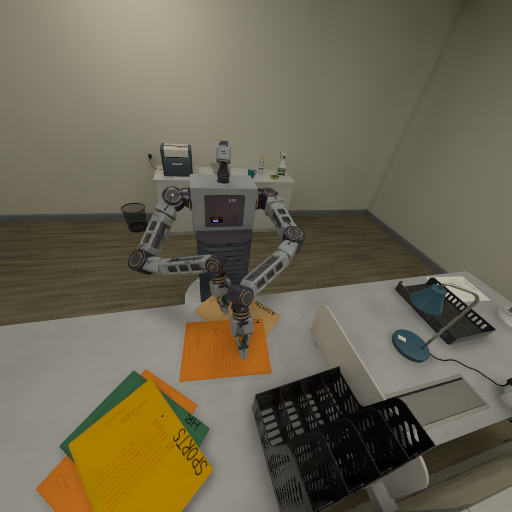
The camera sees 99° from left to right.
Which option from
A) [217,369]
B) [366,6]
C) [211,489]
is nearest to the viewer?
[211,489]

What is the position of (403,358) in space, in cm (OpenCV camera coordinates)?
(66.4, 46.1, 98.1)

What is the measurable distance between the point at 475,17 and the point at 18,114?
181.55 inches

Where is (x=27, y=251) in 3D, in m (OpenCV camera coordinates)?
(-2.369, -0.047, 2.261)

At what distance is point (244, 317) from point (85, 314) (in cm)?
170.5

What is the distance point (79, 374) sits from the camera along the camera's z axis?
2.586 ft

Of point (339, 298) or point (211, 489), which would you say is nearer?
point (211, 489)

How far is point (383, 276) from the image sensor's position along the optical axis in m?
2.60

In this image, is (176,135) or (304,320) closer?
(304,320)

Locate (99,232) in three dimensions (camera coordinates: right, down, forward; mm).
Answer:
(-1894, -284, 2638)

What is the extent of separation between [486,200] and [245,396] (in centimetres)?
302.0

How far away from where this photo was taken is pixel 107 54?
1932 mm

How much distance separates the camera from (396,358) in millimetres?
977

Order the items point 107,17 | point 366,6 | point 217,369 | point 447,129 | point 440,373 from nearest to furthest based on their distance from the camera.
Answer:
point 217,369, point 440,373, point 107,17, point 366,6, point 447,129

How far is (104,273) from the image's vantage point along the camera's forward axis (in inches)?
84.56

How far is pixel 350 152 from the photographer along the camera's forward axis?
10.080 feet

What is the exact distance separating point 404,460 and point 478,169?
303.5 cm

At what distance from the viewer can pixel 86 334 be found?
0.90 m

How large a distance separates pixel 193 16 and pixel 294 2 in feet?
3.07

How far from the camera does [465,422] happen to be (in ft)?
2.65

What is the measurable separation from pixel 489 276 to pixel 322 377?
2638 millimetres

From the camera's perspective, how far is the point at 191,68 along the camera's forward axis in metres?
2.12

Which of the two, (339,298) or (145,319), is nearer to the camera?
(145,319)
